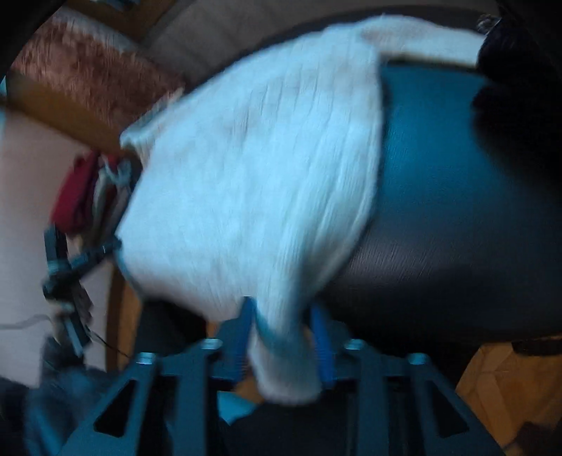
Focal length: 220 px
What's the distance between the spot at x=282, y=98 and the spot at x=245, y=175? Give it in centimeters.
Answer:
7.7 cm.
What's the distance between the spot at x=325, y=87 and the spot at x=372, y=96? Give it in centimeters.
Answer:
3.6 cm.
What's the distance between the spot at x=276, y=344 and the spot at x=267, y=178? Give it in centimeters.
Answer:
9.7 cm.
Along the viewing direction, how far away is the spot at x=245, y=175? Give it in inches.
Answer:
5.7 in.
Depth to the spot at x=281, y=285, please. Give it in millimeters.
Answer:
101 mm.
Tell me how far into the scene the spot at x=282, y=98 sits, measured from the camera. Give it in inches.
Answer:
5.9 in.
